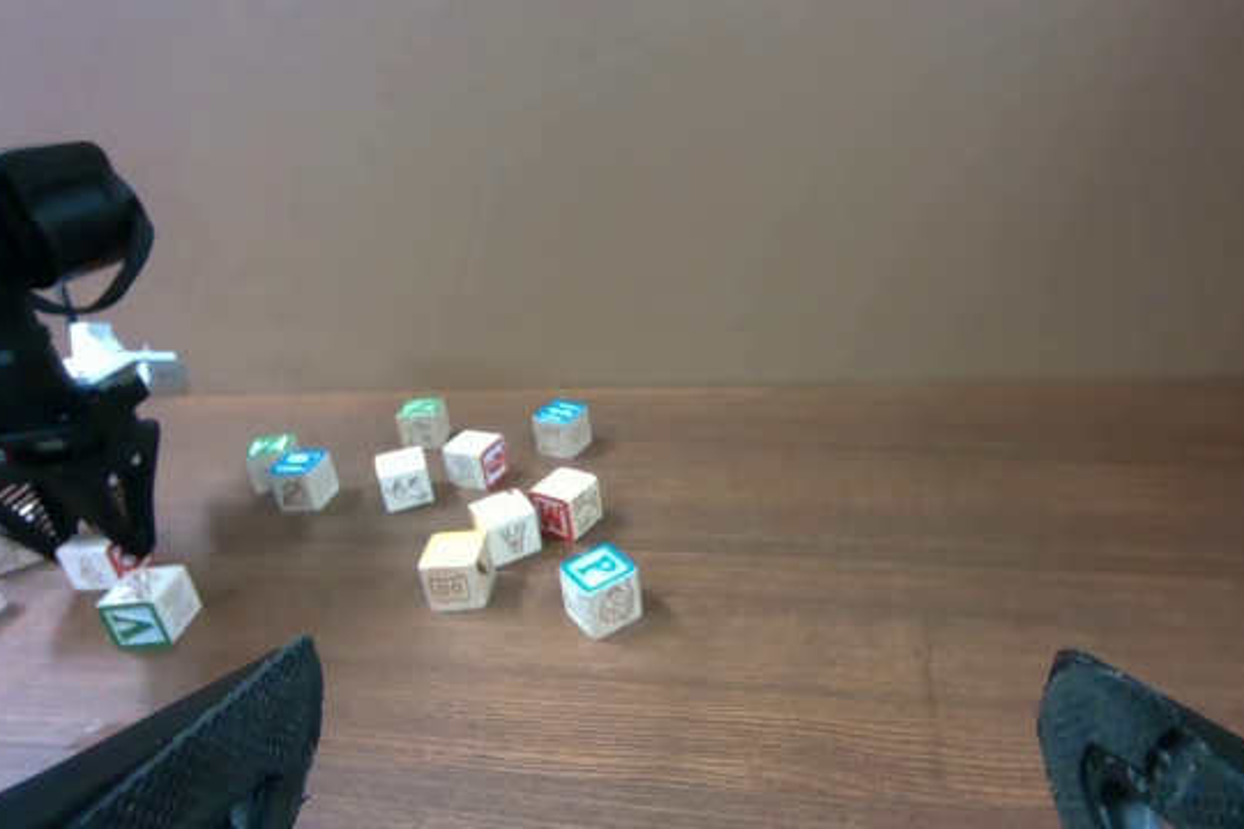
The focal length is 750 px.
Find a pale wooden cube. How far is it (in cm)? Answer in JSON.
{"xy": [454, 565], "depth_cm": 38.6}
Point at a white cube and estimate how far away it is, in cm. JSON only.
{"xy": [501, 514], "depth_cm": 42.4}
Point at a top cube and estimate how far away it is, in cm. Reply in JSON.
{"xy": [563, 422], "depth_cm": 52.9}
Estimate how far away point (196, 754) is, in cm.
7.1
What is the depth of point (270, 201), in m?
0.61
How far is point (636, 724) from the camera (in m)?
0.32
